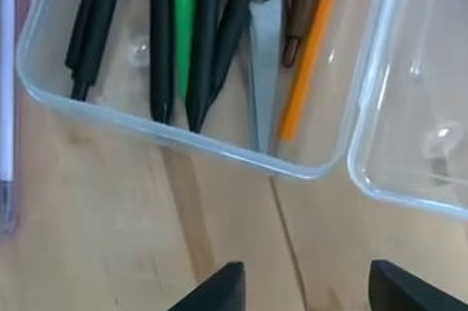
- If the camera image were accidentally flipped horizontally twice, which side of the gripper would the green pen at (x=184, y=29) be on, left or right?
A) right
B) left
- B
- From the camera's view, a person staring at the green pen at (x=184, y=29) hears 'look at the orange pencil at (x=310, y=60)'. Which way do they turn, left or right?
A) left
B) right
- B
